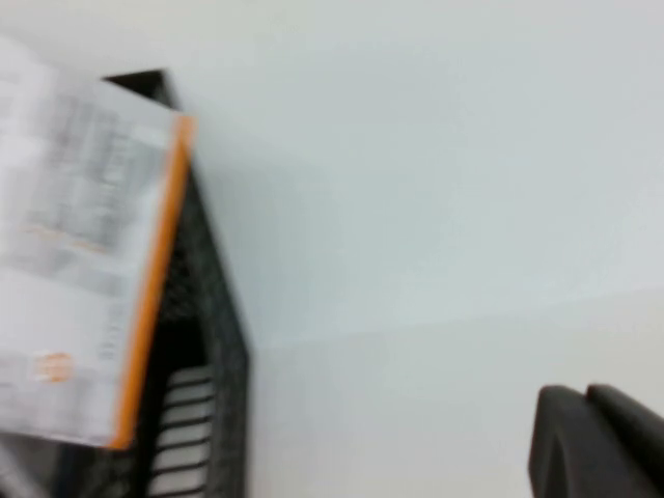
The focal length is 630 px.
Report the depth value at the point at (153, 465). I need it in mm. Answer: About 465 mm
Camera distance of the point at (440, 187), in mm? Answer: About 492 mm
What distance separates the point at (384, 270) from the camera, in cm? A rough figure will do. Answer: About 53 cm
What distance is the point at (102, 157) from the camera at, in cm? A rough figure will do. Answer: About 32 cm
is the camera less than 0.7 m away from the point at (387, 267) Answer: Yes
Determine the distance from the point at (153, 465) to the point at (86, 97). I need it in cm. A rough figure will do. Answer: About 27 cm
